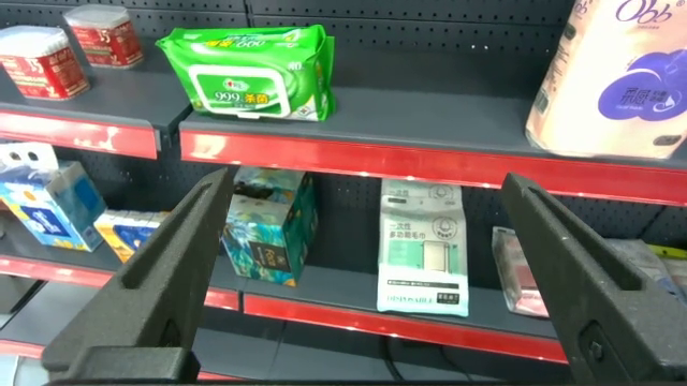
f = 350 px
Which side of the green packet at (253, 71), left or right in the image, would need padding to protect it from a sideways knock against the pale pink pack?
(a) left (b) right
(b) right
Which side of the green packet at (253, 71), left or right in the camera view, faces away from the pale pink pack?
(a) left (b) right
(a) left
